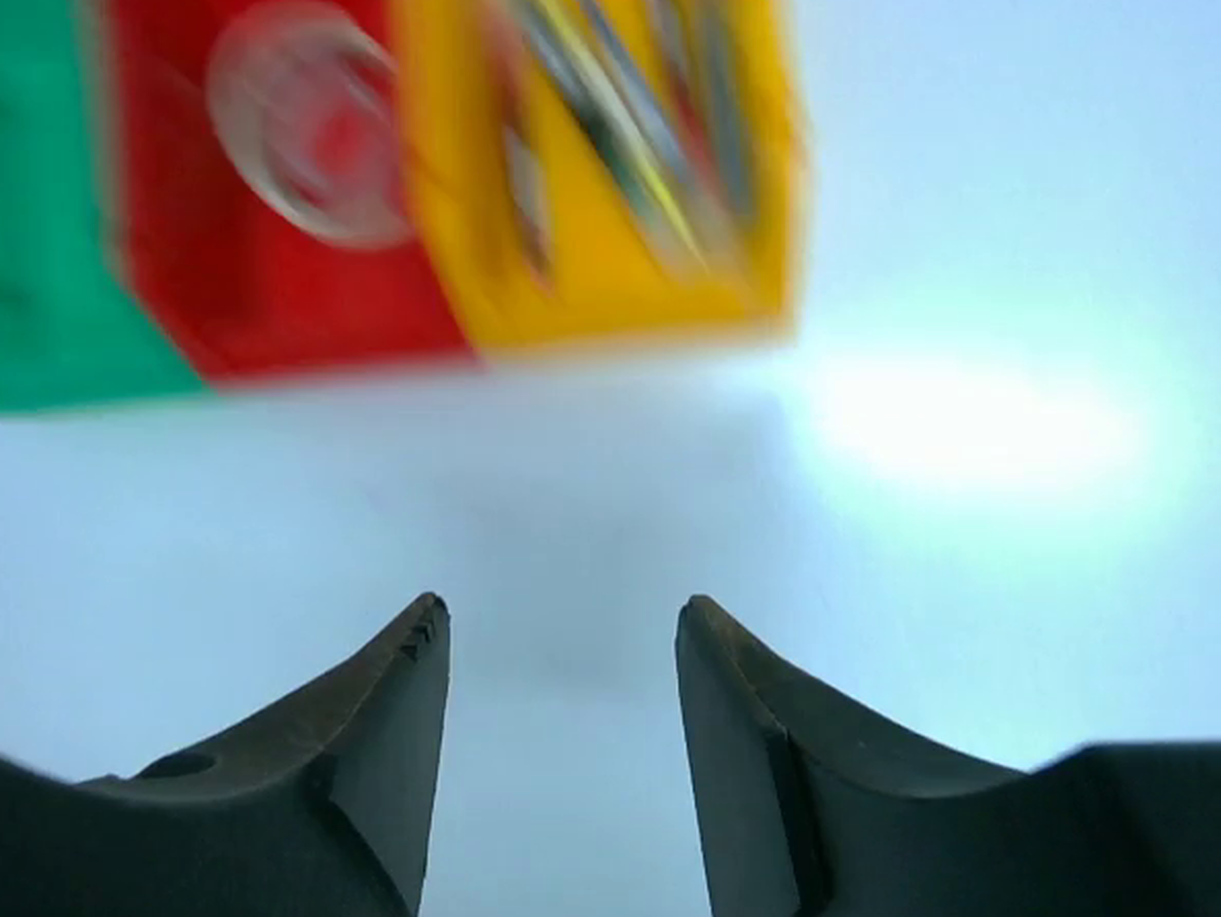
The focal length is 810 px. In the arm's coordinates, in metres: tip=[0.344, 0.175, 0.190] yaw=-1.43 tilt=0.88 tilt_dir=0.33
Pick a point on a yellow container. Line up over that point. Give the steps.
Yellow container: at (597, 231)
Going straight down, the gripper lands at: (672, 548)
Error right in the image ≈ -0.026 m
Error up in the image ≈ 0.129 m
Image right, in the arm's axes = (cos(yaw), sin(yaw)) = (cos(-1.43), sin(-1.43)) = (0.140, -0.990)
Image up, in the arm's axes = (-sin(yaw), cos(yaw)) = (0.990, 0.140)
Move = error right × image right + error up × image up = -0.026 × (0.140, -0.990) + 0.129 × (0.990, 0.140) = (0.124, 0.044) m
Goal = tip + move = (0.344, 0.175) + (0.124, 0.044) = (0.468, 0.219) m
Distance to move = √(0.124² + 0.044²) = 0.132 m
Already lined up (within 0.02 m)? 0.132 ≥ 0.02, so no
